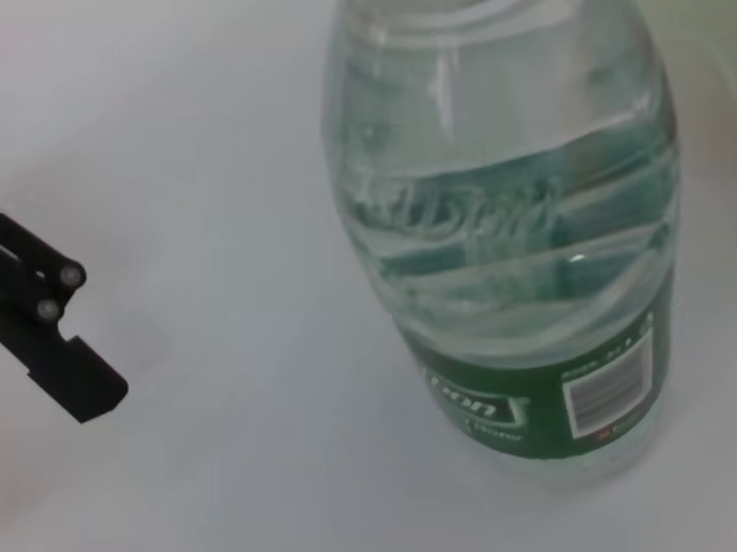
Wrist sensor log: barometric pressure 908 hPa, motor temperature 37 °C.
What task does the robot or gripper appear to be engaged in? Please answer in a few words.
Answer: Apparently approaching a bottle to grasp it
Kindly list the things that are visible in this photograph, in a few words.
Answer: Clear bottle with green label, black gripper part, pale surface
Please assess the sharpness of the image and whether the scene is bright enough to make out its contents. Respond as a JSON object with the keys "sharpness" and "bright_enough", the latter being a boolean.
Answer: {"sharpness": "somewhat blurry", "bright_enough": true}
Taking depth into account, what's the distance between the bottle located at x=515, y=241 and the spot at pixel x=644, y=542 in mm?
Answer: 114
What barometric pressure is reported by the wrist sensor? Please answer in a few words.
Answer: 908 hPa
